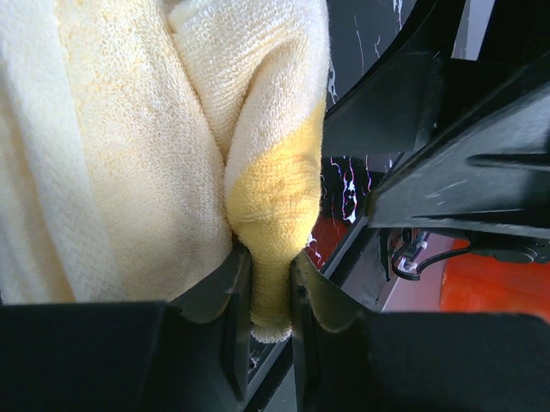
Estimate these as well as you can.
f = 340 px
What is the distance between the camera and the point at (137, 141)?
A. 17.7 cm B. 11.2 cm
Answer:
B.
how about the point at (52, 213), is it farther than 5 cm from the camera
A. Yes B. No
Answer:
A.
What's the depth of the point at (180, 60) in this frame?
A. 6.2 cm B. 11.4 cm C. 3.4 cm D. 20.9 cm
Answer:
B.
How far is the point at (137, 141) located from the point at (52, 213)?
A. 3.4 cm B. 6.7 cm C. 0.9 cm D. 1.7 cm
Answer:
A.
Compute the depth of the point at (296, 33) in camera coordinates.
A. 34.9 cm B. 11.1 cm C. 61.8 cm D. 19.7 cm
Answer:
B.
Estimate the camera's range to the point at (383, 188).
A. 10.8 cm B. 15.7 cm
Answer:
A.
